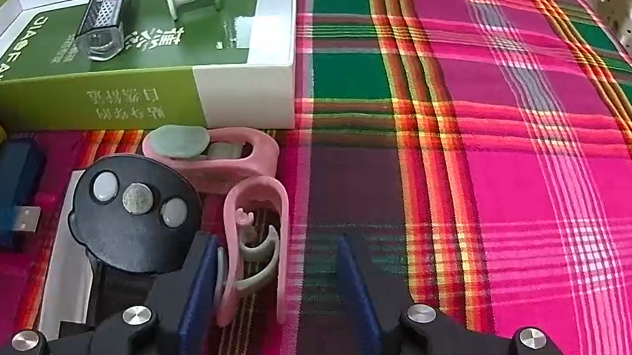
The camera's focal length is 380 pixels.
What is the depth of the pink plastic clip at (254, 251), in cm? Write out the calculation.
Physical size: about 1.9 cm
Endpoints: (227, 250), (286, 253)
Size in pixels = sqrt((286 - 227)^2 + (253 - 250)^2) = 59 px
Distance from the camera = focal length * physical size / size in pixels = 380 * 1.9 / 59 = 12.2 cm
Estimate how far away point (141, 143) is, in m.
0.162
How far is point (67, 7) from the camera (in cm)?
25.3
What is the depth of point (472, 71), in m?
0.181
